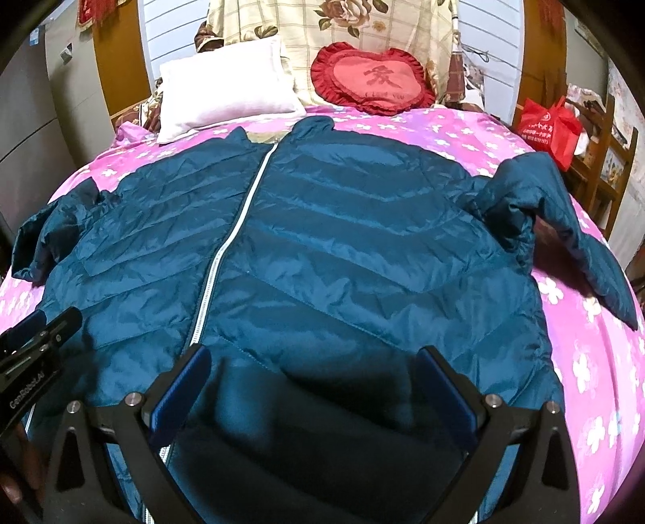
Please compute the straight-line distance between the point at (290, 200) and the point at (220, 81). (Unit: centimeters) about 58.7 cm
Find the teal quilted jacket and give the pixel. (343, 241)
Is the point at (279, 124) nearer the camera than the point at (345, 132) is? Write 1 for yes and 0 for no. 0
